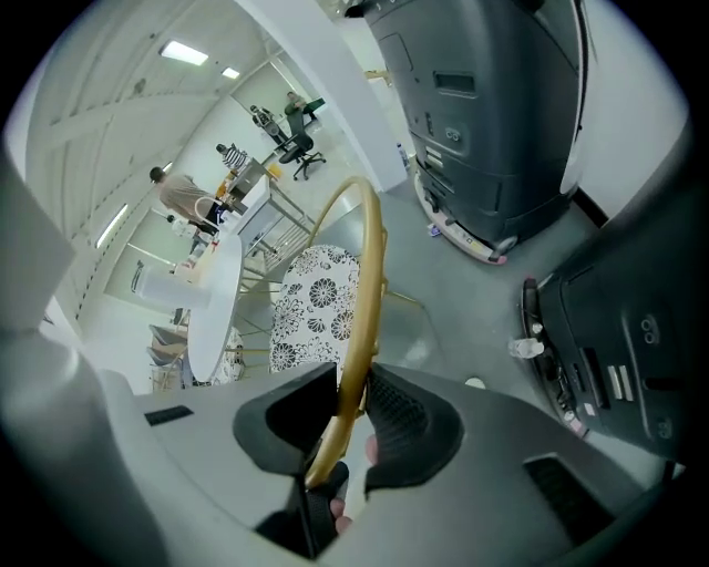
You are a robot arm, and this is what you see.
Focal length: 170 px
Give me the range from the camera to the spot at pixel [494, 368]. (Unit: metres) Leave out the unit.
0.510

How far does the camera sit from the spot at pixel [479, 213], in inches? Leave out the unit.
19.4

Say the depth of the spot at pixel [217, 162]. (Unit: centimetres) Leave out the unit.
335.5

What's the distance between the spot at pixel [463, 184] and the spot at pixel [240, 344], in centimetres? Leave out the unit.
103.5

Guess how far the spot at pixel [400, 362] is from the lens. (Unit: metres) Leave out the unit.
0.708

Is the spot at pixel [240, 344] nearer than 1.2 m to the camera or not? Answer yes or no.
Yes

